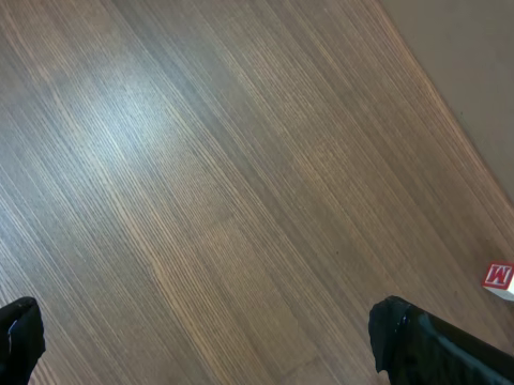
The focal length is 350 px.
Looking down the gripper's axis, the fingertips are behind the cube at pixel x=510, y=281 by 20.3 centimetres.
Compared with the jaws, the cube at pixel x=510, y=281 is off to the right.
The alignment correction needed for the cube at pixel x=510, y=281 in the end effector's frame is 30.0 centimetres right and 16.1 centimetres down.
